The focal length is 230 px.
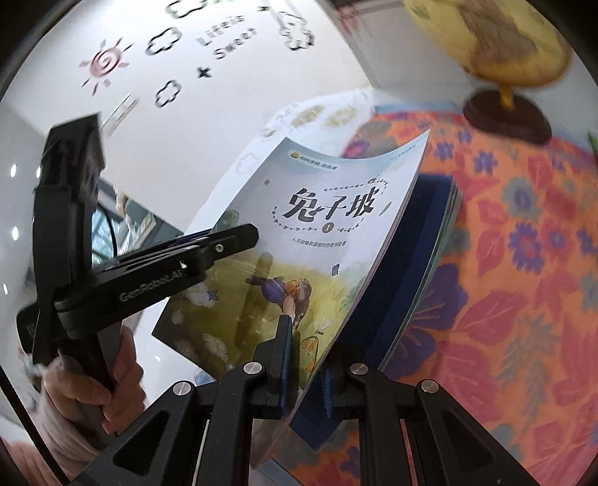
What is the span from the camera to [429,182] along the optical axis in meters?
0.15

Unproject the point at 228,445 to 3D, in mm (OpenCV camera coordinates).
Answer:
(-19, 47, 43)

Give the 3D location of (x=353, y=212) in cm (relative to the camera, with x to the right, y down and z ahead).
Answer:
(3.8, -3.7, 16.0)

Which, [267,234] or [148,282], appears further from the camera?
[267,234]

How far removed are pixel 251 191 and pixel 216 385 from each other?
16.5cm

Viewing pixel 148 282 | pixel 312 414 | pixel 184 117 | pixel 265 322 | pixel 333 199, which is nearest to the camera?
pixel 148 282

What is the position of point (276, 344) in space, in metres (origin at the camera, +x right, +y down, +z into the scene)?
(-0.011, 0.035, 0.096)

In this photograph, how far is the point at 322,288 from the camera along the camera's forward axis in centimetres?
13.6

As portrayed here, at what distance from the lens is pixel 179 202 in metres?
1.18

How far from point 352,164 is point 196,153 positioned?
1.27 meters

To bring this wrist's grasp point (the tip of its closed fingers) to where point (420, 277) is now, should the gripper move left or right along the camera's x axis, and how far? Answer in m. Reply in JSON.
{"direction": "right", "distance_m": 0.074}

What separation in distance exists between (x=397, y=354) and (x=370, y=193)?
4.71 inches

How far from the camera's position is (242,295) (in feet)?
0.56

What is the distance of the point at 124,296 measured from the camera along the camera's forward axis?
0.08 metres

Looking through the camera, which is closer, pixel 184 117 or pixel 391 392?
pixel 391 392

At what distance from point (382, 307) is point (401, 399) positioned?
8.0 cm

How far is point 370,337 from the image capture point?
0.447ft

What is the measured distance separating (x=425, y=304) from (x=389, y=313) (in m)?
0.04

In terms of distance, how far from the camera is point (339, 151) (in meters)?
0.31

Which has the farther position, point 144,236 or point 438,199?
point 144,236

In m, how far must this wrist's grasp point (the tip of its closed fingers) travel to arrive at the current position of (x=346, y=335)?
0.04

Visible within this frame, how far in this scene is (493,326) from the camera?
11.3 cm

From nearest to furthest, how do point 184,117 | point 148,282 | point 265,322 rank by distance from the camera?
point 148,282 < point 265,322 < point 184,117

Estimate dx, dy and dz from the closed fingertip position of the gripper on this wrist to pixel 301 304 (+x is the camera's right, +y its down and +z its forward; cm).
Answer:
(-0.1, -1.1, 1.2)

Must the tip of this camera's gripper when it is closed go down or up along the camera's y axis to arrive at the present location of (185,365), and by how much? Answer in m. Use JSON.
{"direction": "down", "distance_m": 0.109}

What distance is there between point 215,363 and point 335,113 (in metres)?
0.46

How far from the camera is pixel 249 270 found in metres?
0.18
